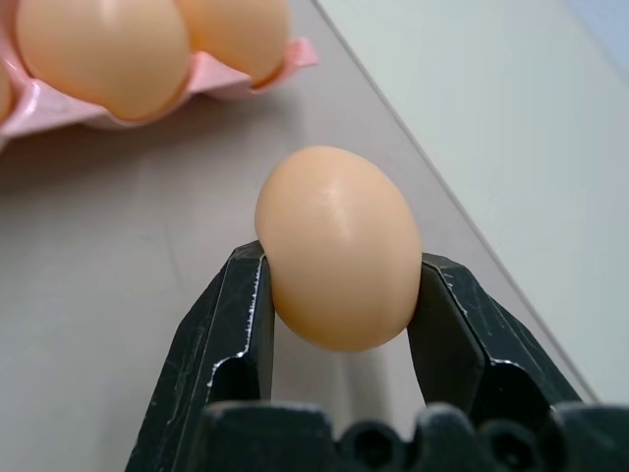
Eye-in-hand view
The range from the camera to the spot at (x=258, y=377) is 2.4 inches.
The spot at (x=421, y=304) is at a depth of 3.3 inches.
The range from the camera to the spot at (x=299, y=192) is 3.3 inches.
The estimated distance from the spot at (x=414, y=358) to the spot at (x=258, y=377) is 1.6 inches.
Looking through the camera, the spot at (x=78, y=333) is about 3.7 inches away.
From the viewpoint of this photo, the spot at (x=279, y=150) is 5.8 inches away.
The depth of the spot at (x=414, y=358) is 3.4 inches.
